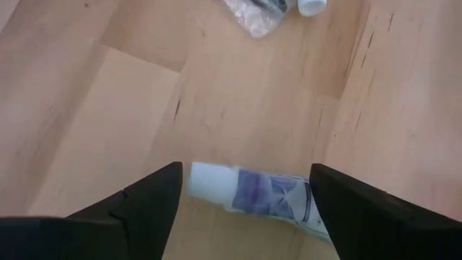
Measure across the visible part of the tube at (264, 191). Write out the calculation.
Physical span ≈ 1.8 cm
Edges: (257, 214), (270, 174)
Apparent span = √((270 − 257)² + (214 − 174)²) = 42 px
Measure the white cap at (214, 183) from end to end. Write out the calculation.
Physical span ≈ 2.1 cm
Edges: (190, 179), (236, 188)
Apparent span = √((236 − 190)² + (188 − 179)²) = 47 px
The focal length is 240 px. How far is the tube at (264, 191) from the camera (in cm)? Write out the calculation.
Depth = focal length × physical span / apparent span = 240 × 1.8 / 42 = 10.3 cm
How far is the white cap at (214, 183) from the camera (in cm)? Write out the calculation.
Depth = focal length × physical span / apparent span = 240 × 2.1 / 47 = 10.7 cm
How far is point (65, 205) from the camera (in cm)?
11.0
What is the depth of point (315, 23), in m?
0.144
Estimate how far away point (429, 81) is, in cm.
15.0
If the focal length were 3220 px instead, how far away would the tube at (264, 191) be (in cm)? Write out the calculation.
Depth = focal length × physical span / apparent span = 3220 × 1.8 / 42 = 138.0 cm
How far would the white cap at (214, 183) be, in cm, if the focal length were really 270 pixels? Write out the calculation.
Depth = focal length × physical span / apparent span = 270 × 2.1 / 47 = 12.1 cm
